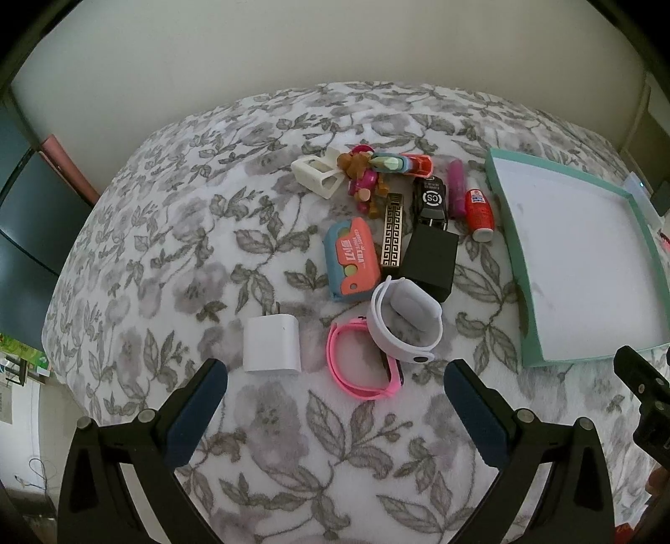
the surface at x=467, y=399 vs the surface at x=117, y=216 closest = surface at x=467, y=399
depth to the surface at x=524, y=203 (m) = 0.217
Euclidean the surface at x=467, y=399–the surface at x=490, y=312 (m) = 0.132
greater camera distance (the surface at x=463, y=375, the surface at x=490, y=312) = surface at x=490, y=312
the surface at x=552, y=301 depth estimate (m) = 0.172
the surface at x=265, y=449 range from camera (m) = 0.170
